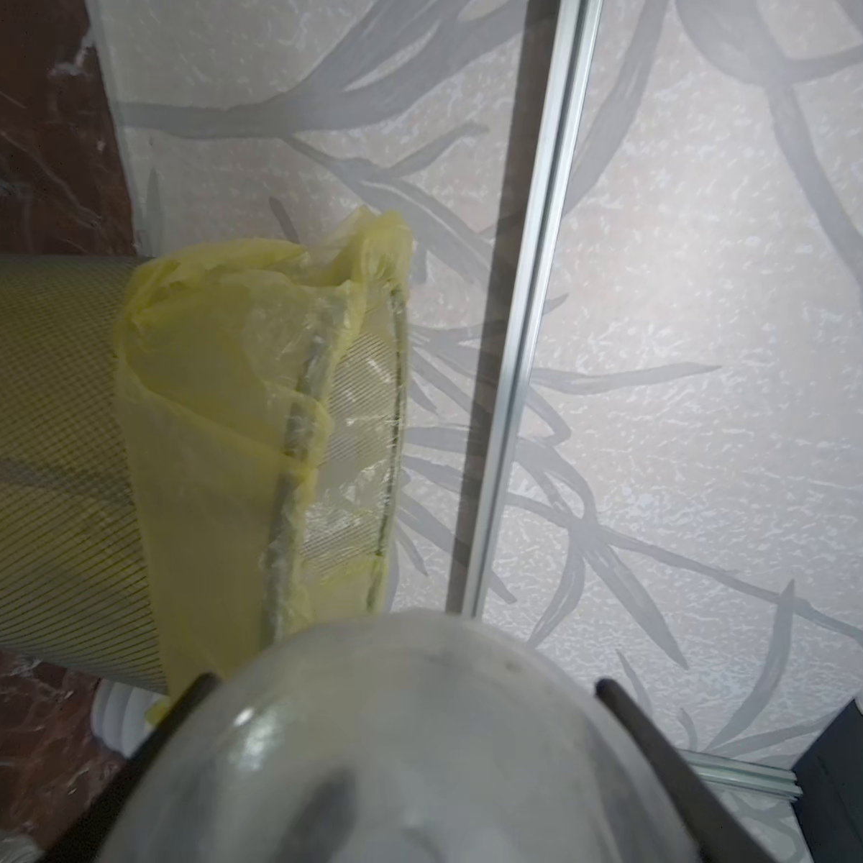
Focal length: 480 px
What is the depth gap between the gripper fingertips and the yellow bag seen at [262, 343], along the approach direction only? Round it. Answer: 10 cm.
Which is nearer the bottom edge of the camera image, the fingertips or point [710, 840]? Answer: Point [710, 840].
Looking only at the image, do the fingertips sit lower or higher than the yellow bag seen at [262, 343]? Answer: Lower.
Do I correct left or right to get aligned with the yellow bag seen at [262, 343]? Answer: Left.
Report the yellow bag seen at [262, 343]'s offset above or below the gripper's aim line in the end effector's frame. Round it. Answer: 4 cm up.
